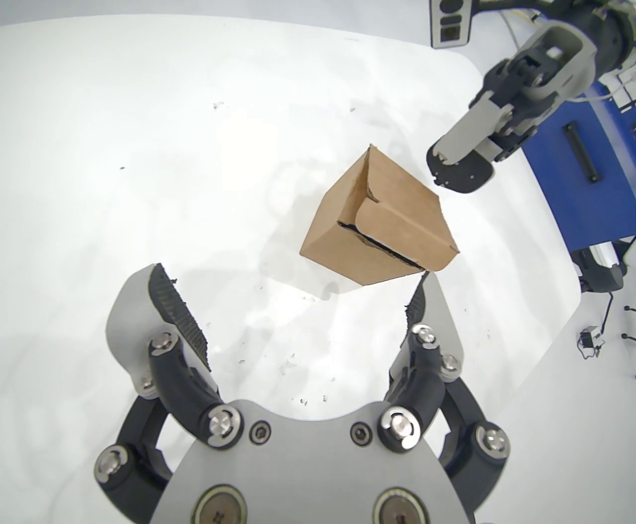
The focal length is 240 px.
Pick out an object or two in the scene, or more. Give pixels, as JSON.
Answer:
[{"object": "carton", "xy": [379, 218]}]

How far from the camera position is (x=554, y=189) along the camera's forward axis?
497mm

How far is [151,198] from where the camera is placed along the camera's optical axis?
19.5cm

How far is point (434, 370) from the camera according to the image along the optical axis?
0.243 feet

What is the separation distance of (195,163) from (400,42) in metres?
0.45

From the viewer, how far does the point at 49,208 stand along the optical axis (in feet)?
0.54

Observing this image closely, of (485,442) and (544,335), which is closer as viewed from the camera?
(485,442)

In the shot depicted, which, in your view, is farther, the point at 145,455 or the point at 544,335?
the point at 544,335

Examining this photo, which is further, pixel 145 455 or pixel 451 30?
pixel 451 30

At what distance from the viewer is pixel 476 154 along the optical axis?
7.74 inches

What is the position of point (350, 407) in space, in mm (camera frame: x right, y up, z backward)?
(38, -130, -219)

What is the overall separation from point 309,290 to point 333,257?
0.04 m

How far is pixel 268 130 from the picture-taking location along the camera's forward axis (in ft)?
0.84

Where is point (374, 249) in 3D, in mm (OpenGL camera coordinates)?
(52, 15, -191)

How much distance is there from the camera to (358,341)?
0.785ft

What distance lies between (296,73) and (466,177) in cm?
24.4

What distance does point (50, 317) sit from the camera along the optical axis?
0.495ft

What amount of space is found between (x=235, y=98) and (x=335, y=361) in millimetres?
292
